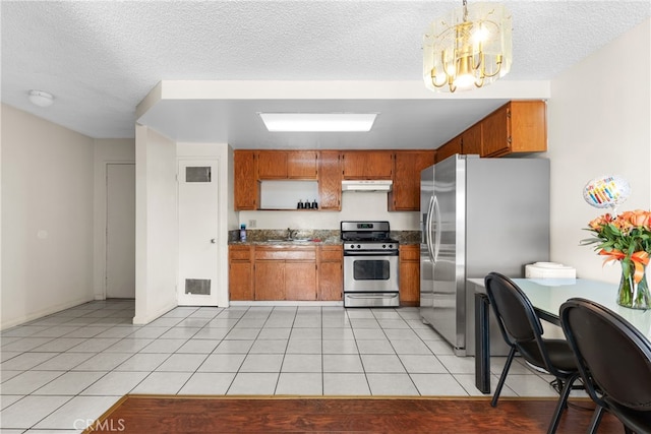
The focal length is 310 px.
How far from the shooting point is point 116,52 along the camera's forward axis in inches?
88.7

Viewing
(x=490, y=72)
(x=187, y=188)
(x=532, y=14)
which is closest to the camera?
(x=490, y=72)

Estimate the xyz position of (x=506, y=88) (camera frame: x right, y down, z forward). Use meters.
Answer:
(1.58, -1.12, 2.75)

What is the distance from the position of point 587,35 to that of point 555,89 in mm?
660

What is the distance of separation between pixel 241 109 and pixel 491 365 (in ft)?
10.4

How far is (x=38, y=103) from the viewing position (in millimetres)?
3043

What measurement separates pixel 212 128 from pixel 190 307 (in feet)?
7.97

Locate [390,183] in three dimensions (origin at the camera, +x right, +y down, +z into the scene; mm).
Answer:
(949, -493, 4609)

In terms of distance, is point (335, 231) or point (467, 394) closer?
point (467, 394)

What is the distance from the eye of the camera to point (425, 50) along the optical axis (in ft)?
5.19

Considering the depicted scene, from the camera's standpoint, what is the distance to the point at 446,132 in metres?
3.80

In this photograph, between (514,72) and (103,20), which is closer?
(103,20)

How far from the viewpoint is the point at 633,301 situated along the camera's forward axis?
1.57 m

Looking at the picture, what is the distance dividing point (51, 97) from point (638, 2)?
4631 mm

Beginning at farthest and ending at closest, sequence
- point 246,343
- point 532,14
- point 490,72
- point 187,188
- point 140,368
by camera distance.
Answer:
point 187,188, point 246,343, point 140,368, point 532,14, point 490,72

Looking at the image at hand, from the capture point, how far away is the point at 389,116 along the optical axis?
3.20 meters

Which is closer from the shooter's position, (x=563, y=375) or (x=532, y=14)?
(x=563, y=375)

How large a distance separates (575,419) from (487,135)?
2.39m

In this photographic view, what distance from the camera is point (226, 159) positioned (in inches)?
172

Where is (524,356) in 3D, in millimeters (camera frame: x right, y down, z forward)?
(1131, 793, 1785)

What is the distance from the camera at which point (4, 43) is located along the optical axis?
2.16m

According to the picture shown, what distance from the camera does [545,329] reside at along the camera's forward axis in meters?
2.60

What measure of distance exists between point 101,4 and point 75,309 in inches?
155
